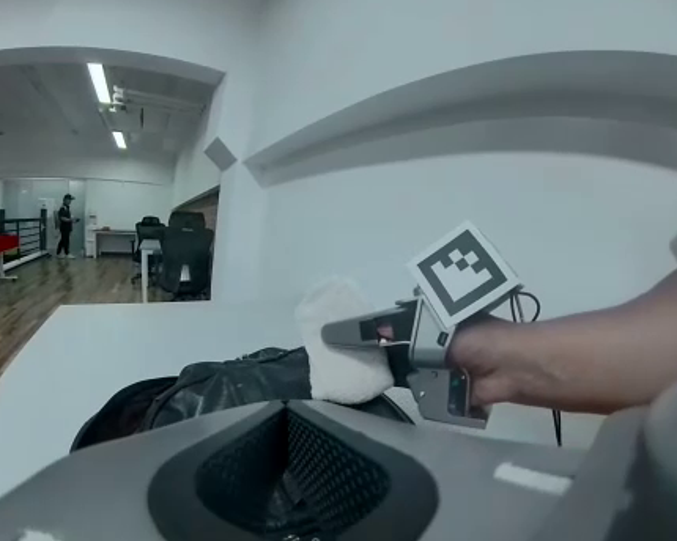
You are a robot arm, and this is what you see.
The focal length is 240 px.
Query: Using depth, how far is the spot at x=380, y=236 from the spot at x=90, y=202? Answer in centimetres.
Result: 596.6
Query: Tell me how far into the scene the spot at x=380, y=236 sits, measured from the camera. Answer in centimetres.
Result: 85.1
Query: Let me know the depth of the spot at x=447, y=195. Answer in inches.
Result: 26.8
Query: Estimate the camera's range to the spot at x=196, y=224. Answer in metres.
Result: 1.867
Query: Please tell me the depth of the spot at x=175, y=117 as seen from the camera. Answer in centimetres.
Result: 335.6
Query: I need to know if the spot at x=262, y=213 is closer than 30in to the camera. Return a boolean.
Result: False
